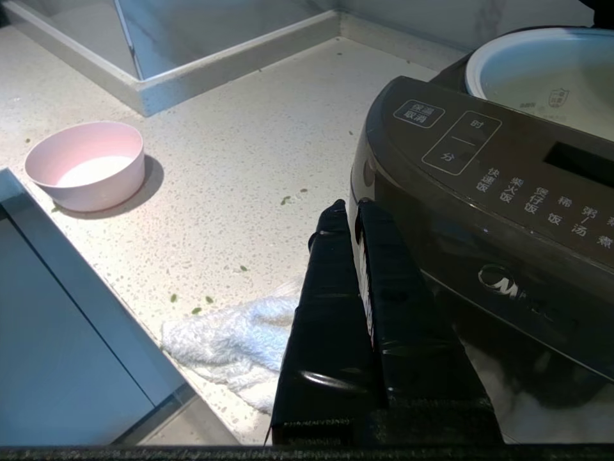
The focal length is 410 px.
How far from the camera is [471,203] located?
0.162 m

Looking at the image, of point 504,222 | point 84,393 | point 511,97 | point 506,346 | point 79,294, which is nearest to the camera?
point 504,222

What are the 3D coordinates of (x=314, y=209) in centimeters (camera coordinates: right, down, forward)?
(0.9, -2.2, 44.5)

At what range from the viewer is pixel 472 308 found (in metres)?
0.178

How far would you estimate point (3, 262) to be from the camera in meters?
0.576

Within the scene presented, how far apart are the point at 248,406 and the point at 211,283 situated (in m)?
0.120

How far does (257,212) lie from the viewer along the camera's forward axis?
445mm

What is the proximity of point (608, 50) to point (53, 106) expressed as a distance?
26.62 inches

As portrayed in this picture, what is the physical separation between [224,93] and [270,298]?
407 millimetres

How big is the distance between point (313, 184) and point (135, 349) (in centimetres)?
60.6

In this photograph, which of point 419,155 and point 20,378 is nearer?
point 419,155

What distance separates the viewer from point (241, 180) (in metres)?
0.483

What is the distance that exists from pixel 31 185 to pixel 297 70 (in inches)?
16.37

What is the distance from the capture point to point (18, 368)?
68.3 centimetres

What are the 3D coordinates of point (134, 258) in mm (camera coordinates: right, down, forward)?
(-165, 28, 403)

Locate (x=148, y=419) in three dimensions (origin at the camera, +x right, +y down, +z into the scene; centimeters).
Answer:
(-39.3, 46.9, 103.6)

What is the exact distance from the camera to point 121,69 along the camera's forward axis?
1.926ft

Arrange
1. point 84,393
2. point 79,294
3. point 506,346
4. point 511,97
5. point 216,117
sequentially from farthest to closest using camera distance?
point 84,393 > point 79,294 > point 216,117 > point 511,97 > point 506,346

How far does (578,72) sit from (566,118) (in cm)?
4.5

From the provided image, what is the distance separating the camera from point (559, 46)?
34.7 cm

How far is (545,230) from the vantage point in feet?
0.491

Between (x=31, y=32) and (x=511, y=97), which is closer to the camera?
(x=511, y=97)

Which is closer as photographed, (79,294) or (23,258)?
(23,258)
